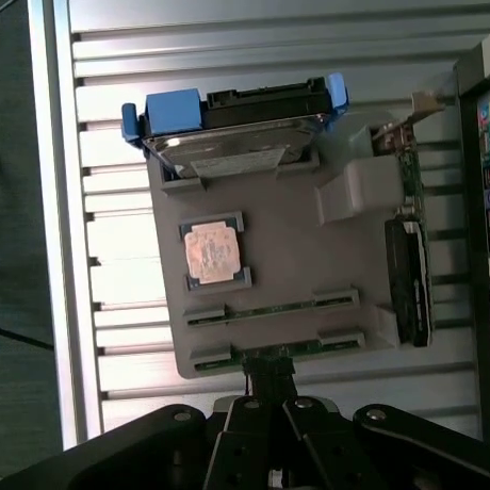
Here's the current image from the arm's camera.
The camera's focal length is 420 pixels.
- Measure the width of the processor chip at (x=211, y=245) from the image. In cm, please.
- 4 cm
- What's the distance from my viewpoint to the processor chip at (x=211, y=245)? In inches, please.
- 14 in
